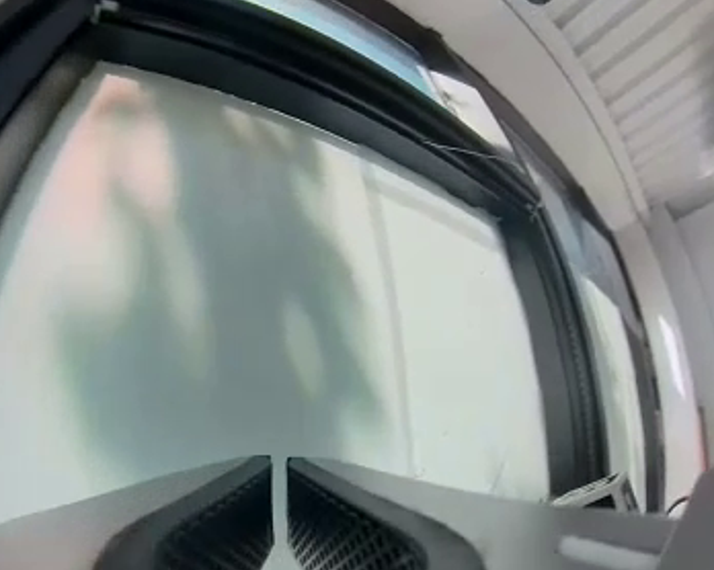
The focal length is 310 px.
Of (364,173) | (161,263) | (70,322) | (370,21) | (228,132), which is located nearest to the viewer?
(70,322)

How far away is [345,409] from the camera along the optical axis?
0.935 feet

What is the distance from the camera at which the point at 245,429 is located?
21.6cm

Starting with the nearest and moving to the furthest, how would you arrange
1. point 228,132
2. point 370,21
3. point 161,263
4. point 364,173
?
1. point 161,263
2. point 228,132
3. point 364,173
4. point 370,21

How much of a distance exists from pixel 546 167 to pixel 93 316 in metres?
2.224

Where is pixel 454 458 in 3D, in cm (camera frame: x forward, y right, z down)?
(36.1, 12.9, 21.0)

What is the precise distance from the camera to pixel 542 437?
53.3 centimetres

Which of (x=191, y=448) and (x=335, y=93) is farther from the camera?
(x=335, y=93)

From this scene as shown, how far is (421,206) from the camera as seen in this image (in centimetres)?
52.9

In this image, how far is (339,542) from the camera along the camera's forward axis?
0.074m

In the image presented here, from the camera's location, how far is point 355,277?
0.362 meters

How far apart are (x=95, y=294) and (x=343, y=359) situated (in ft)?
0.762

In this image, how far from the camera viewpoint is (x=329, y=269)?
1.116ft

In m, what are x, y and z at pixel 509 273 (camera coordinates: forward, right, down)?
(0.668, 0.327, -0.026)

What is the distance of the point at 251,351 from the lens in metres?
0.246

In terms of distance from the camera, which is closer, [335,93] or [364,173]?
[335,93]

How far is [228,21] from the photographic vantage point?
27.8 cm

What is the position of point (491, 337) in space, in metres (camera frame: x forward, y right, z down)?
(0.517, 0.225, 0.083)

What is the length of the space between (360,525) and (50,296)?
246 millimetres

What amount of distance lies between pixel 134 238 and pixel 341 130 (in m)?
0.347

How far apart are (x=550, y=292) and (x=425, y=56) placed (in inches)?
39.66

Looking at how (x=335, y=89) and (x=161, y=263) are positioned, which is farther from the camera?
(x=335, y=89)

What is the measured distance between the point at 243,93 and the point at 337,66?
0.129 m
